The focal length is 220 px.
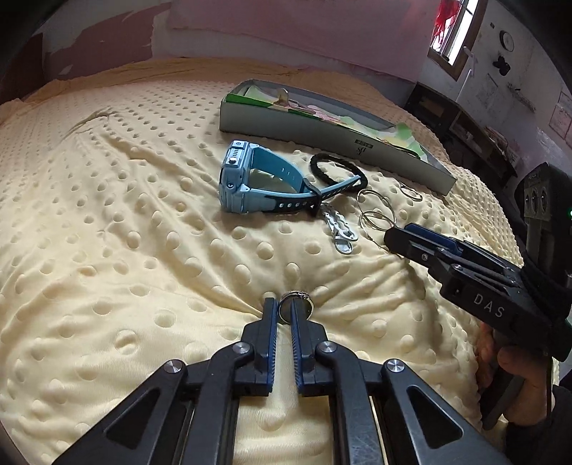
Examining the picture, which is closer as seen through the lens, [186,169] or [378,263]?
[378,263]

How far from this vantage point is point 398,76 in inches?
32.04

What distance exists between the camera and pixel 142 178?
0.460 ft

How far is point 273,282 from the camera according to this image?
12.3cm

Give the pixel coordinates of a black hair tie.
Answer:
(338, 171)

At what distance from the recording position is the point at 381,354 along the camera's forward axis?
104mm

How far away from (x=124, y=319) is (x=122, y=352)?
15mm

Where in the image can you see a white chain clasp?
(340, 229)

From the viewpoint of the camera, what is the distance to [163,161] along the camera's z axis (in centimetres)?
15.5

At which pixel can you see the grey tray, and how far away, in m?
(321, 132), 0.213 m

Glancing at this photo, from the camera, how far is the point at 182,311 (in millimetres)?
92

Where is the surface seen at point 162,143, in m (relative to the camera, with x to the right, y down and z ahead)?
(-0.115, -0.101, 0.170)

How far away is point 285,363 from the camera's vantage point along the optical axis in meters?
0.088

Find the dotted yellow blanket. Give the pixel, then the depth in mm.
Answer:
(125, 233), 116 mm

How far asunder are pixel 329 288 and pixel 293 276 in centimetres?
2.1

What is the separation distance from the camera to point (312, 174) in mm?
186

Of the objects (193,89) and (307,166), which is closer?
(307,166)

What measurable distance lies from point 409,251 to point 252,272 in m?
0.105

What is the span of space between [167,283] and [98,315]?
0.044m

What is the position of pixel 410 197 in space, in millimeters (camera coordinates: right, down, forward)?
(135, -55, 200)

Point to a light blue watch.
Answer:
[250,182]

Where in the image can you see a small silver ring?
(303, 295)

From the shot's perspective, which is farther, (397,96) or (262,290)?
(397,96)
